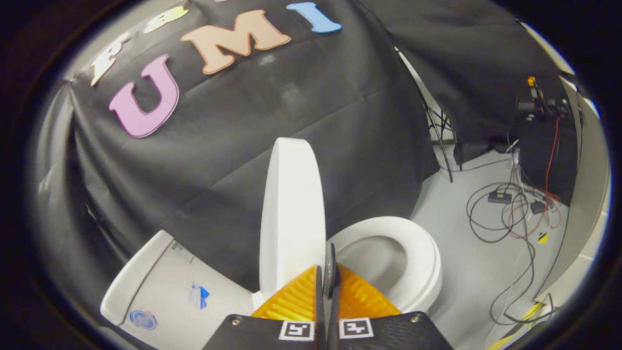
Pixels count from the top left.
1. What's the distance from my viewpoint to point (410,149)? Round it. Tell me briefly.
Around 82 cm.
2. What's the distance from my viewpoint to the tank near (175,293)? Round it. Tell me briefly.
Around 23 cm.
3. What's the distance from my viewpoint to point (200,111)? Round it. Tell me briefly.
Around 59 cm.
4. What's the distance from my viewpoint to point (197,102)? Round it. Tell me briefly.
Around 58 cm.
